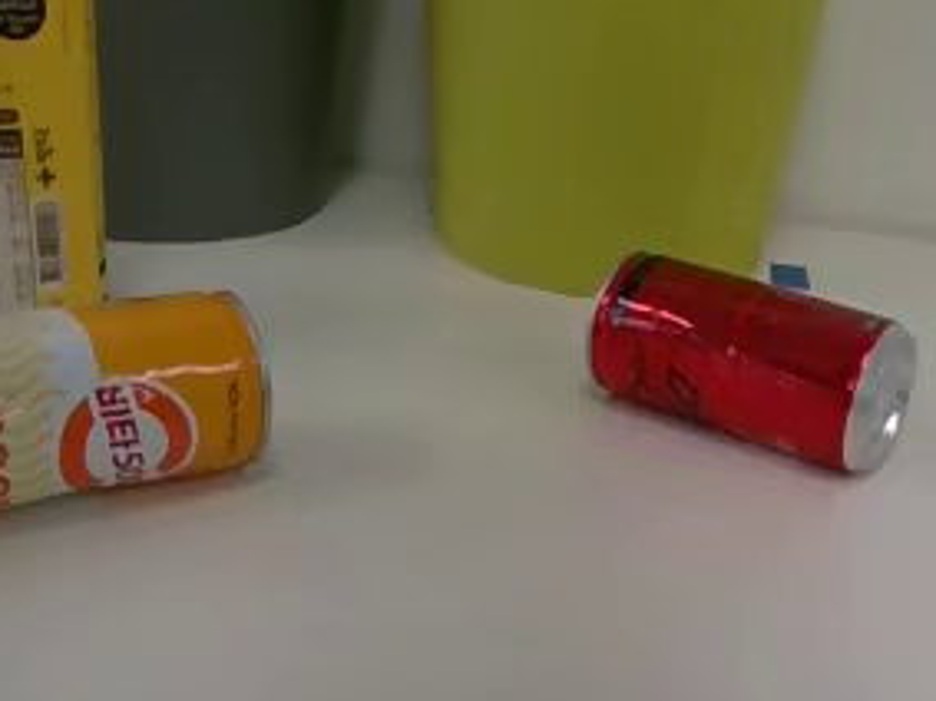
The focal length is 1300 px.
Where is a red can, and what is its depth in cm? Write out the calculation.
Position in the image: (838, 388)
Opposite edges: (595, 306), (903, 408)
Span in pixels = √((903 − 595)² + (408 − 306)²) = 324 px
Physical span ≈ 11.2 cm
Distance from the camera = focal length × physical span / span in pixels = 1300 × 11.2 / 324 = 44.9 cm
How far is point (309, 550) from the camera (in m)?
0.354
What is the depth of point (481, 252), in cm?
58.8
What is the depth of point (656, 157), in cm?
55.1
